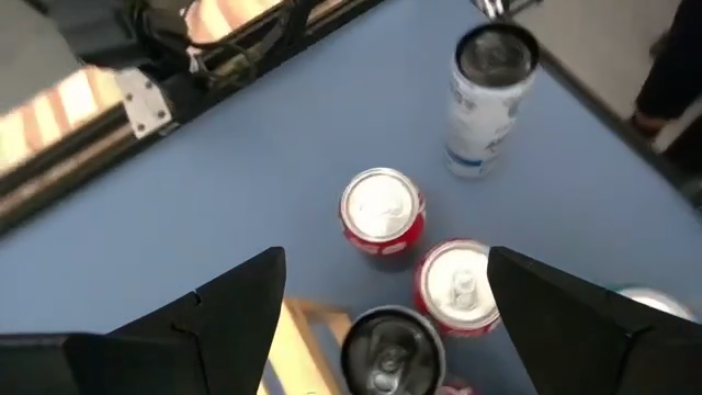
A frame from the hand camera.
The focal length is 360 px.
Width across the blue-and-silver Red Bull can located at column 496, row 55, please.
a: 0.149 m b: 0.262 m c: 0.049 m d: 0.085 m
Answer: c
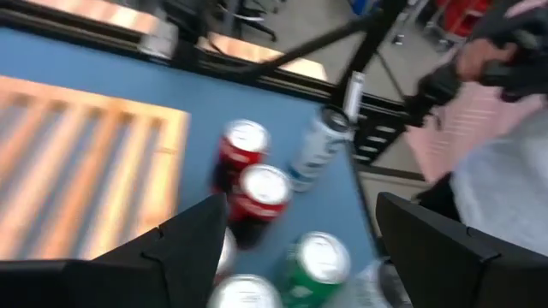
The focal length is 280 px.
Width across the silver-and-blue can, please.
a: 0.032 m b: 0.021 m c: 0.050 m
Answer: c
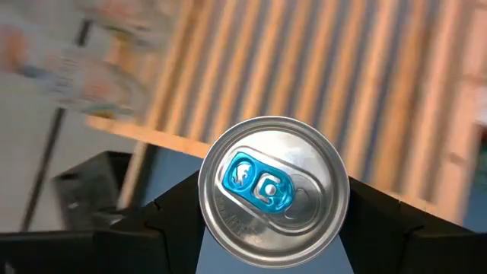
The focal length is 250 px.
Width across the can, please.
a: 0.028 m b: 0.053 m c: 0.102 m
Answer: b
